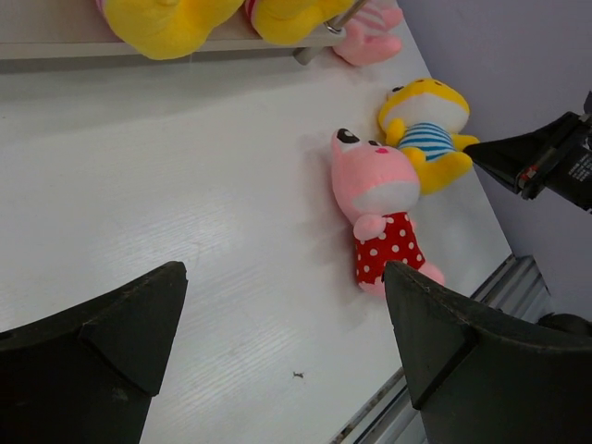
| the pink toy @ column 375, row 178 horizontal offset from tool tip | 86 millimetres to the right |
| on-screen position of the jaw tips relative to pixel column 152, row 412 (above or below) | above |
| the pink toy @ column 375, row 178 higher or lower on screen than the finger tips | higher |
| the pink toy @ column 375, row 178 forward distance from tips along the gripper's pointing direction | 196 millimetres |
